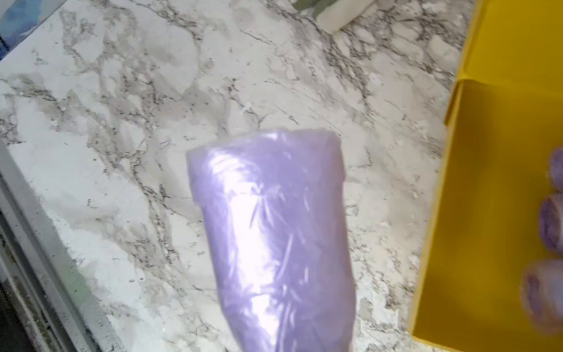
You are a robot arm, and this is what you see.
| lens-to-point 376,95 distance | 336 mm |
| point 299,7 compared to point 359,340, nearer | Point 359,340 |
| point 543,155 depth (from camera) | 283 mm |
| depth to point 415,110 | 324 mm |
